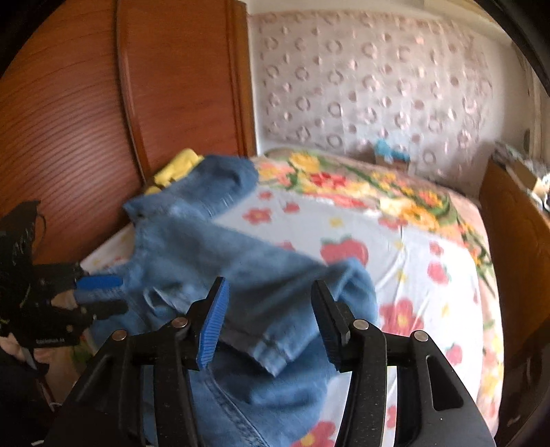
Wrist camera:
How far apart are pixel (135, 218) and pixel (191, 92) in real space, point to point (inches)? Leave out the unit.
32.2
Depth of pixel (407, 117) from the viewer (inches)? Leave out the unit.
53.5
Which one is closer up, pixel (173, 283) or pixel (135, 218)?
pixel (173, 283)
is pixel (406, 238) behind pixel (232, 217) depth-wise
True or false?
False
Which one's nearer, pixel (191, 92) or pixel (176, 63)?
pixel (176, 63)
